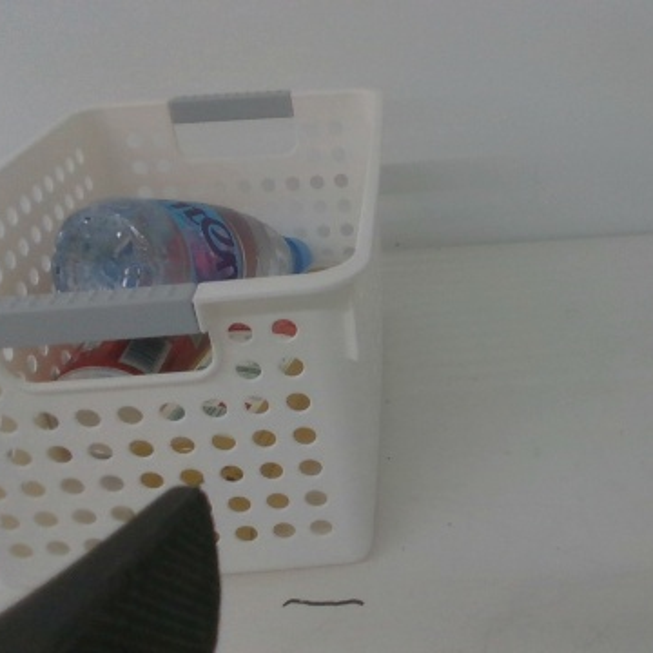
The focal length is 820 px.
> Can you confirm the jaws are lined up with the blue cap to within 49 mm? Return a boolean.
false
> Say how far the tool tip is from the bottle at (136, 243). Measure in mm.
308 mm
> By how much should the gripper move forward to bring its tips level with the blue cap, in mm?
371 mm
